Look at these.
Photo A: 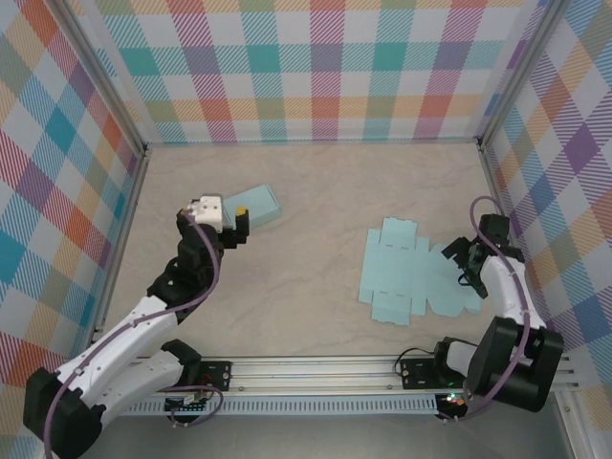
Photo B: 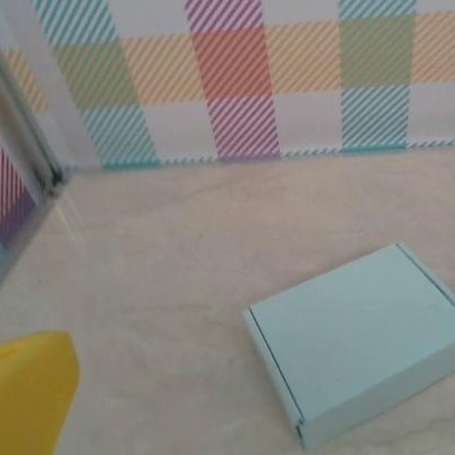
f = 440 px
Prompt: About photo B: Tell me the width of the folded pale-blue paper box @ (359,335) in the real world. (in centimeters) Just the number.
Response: 15.3

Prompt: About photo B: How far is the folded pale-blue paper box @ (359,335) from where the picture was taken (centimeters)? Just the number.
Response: 32.4

